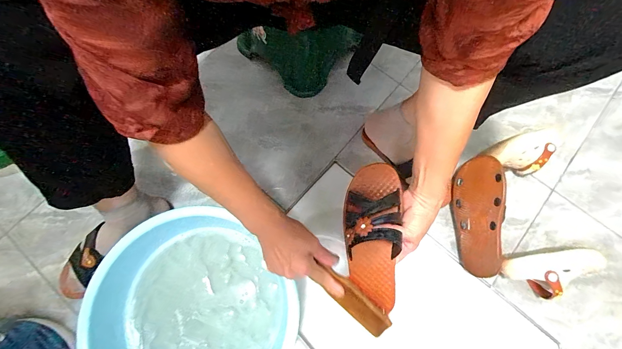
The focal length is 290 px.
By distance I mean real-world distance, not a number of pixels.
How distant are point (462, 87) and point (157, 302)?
0.577m

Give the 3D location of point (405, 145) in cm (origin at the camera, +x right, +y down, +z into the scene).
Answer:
(18.9, -5.7, 57.1)

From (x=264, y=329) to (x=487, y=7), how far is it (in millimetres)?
549

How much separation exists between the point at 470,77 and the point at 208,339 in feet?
1.856

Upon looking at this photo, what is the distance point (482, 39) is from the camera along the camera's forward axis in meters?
0.270

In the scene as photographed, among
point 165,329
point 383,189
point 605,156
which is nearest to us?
point 383,189

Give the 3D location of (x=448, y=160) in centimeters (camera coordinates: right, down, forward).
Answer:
(18.1, -1.8, 37.9)

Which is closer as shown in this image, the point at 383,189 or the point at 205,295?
the point at 383,189

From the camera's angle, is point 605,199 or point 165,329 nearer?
point 165,329

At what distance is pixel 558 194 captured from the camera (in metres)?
0.616

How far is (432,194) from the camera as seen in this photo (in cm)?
41.0

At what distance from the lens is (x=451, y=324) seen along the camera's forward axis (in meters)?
0.582

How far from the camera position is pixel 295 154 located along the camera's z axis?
64.9 cm

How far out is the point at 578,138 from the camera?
0.657 meters

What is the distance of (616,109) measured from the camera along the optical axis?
26.69 inches

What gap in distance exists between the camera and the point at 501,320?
0.560 meters

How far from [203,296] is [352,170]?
15.07 inches

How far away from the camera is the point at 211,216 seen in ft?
1.701

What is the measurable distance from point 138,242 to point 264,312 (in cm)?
24.9

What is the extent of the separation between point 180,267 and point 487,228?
57.4cm

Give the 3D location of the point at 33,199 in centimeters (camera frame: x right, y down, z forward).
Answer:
(-55.7, 5.0, 57.6)

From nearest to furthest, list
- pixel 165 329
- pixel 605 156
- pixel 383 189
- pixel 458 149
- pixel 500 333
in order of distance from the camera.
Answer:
1. pixel 458 149
2. pixel 383 189
3. pixel 165 329
4. pixel 500 333
5. pixel 605 156
